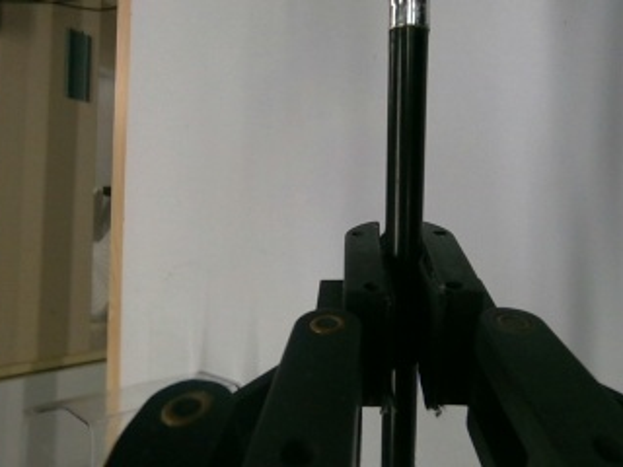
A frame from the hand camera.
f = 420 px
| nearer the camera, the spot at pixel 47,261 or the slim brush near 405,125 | The slim brush near 405,125. |
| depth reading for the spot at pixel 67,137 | 53.8 inches. |
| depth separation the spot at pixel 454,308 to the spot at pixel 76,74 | 52.1 inches. |
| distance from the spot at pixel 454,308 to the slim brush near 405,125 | 1.3 inches. |
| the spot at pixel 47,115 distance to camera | 52.4 inches. |
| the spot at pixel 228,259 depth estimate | 11.4 inches. |
